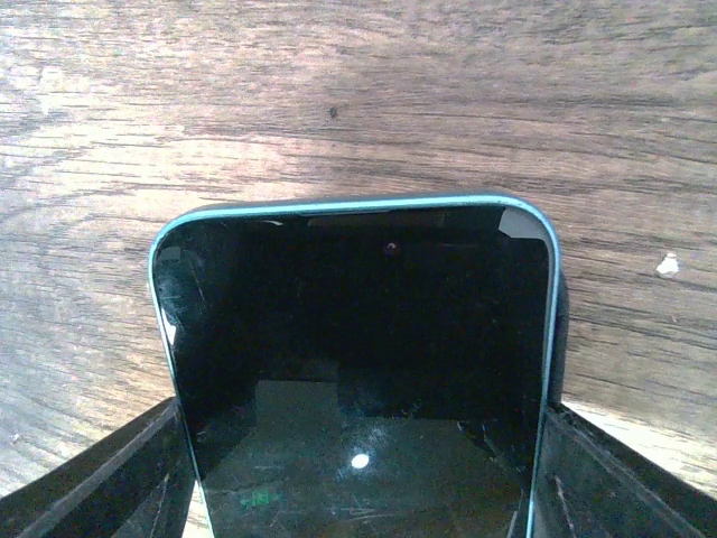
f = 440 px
gripper translation to the phone near 360,344: Left: 0.1 cm / up: 2.7 cm / back: 0.8 cm
